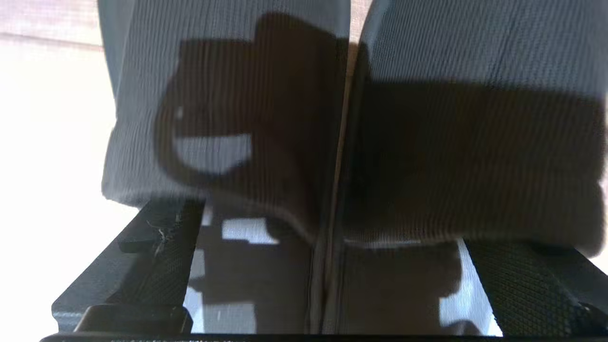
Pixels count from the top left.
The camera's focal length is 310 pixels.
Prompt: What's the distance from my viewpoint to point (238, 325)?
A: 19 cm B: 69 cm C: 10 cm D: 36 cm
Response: C: 10 cm

